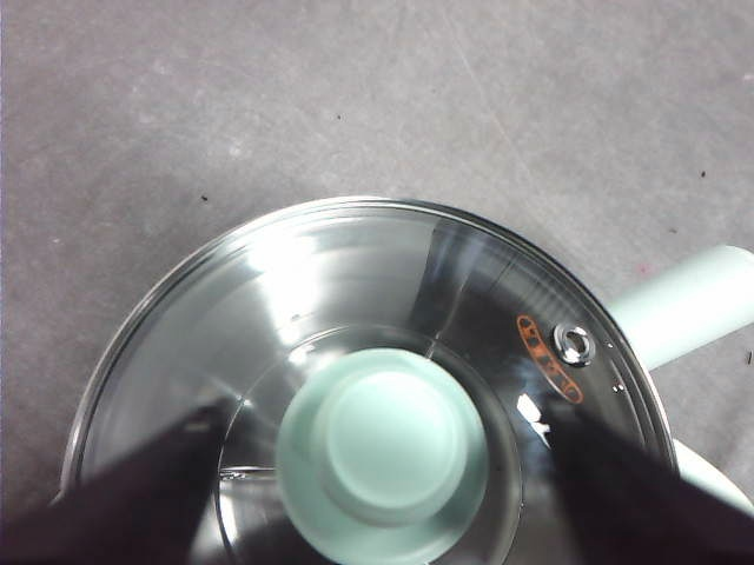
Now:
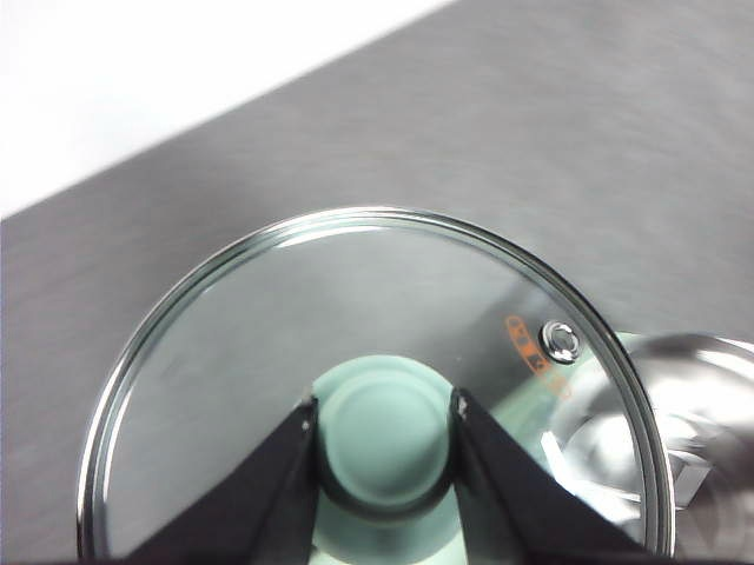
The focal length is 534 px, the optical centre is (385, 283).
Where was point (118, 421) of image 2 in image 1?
moved
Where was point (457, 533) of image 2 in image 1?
moved
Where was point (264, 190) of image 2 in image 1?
out of view
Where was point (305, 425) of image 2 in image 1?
on the gripper
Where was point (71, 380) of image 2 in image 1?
out of view
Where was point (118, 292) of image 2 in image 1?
out of view
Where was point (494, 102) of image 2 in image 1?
out of view
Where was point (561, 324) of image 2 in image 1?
moved
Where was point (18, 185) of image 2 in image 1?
out of view
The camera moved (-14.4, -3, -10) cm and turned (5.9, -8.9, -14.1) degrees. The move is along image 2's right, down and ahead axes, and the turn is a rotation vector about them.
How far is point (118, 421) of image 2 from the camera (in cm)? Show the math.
Same point in image 1: it moved, so can't triangulate
Depth ≈ 14.7 cm
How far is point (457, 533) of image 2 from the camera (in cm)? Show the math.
Same point in image 1: it moved, so can't triangulate
Depth ≈ 11.2 cm
